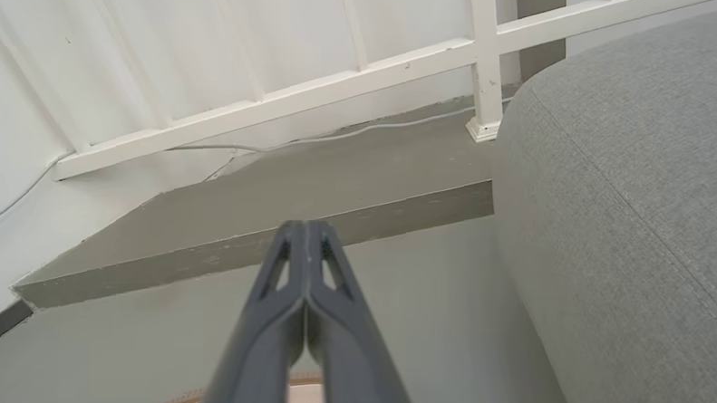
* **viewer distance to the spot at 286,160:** 97.2 centimeters
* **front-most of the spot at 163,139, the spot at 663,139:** the spot at 663,139
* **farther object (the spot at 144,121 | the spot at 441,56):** the spot at 144,121
